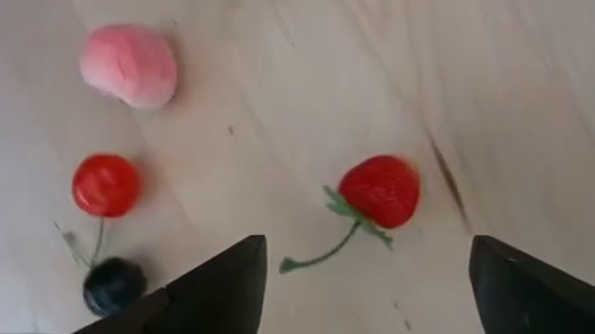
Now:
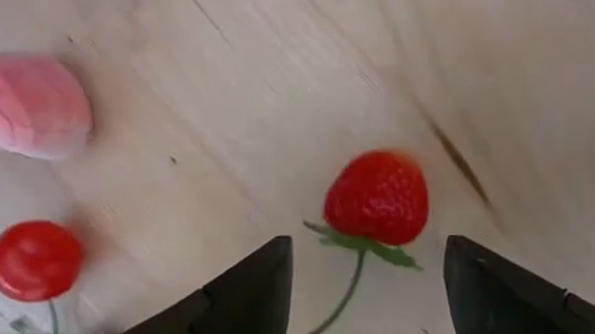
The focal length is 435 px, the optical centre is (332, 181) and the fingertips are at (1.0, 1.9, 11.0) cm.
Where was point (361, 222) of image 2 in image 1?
[364, 201]
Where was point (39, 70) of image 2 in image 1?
[150, 42]
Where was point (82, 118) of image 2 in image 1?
[170, 83]
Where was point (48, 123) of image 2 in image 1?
[148, 82]
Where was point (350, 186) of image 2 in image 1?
[363, 174]
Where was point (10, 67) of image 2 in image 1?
[132, 36]
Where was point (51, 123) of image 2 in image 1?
[150, 82]
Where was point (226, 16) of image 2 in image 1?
[298, 31]
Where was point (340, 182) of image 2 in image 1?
[355, 171]
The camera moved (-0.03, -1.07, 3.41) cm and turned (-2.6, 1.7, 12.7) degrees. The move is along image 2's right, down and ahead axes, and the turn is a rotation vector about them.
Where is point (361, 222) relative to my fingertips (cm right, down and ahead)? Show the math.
Same point in image 1: (364, 201)
Lens distortion: small
Corrected for the turn = (364, 201) rotated by (2.6, -1.7, -12.7) degrees = (353, 175)
Disparity in y = 175 − 222 = -47 px
Pixels from centre = 175 − 181 = -6 px
Depth = (focal length × move down − pixels from centre × move ahead) / disparity = (435 × (-1.07) − (-6) × 3.41) / (-47) = (-465.45 − (-20.46)) / (-47) = -444.99 / (-47) = 9.5 cm
Right of the camera = (x − centre x) × depth / focal length = (361 − 332) × 9.5 / 435 = 0.6 cm
Down from the camera = (y − centre y) × depth / focal length = (222 − 181) × 9.5 / 435 = 0.9 cm
Offset = (right, down, depth) − fingertips = (0.6, 0.9, 9.5) − (1.0, 1.9, 11.0) = (-0.4, -1.0, -1.5) cm
Is that point where the fingertips would close? maybe
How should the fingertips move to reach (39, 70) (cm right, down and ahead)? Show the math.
Same point in image 1: (150, 42)
Lens distortion: small
Corrected for the turn = (150, 42) rotated by (2.6, -1.7, -12.7) degrees = (103, 64)
Disparity in x = 103 − 39 = 64 px
Pixels from centre = 103 − 332 = -229 px
Depth = (focal length × move right − pixels from centre × move ahead) / disparity = (435 × (-0.03) − (-229) × 3.41) / 64 = (-13.05 − (-780.89)) / 64 = 767.84 / 64 = 12.0 cm
Right of the camera = (x − centre x) × depth / focal length = (39 − 332) × 12.0 / 435 = -8.1 cm
Down from the camera = (y − centre y) × depth / focal length = (70 − 181) × 12.0 / 435 = -3.1 cm
Offset = (right, down, depth) − fingertips = (-8.1, -3.1, 12.0) − (1.0, 1.9, 11.0) = (-9.1, -5.0, 1.0) cm
Is that point where the fingertips would close? no
